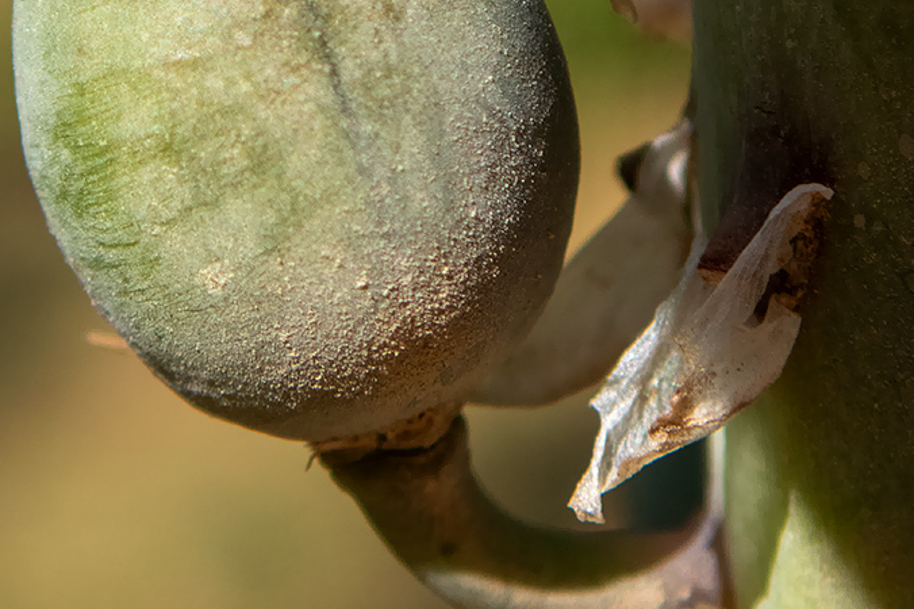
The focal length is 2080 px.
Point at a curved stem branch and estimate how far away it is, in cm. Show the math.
Location: (523, 551)
Endpoints: (322, 459), (715, 602)
Size in the image = √((715 − 322)² + (602 − 459)²) = 418 px
Physical size ≈ 1.6 cm
Depth = focal length × physical size ÷ size in the image = 2080 × 1.6 ÷ 418 = 8.0 cm
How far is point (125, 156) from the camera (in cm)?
6.9
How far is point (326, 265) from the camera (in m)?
0.069
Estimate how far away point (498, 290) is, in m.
0.072
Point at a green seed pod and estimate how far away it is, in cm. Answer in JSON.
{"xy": [288, 76], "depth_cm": 6.8}
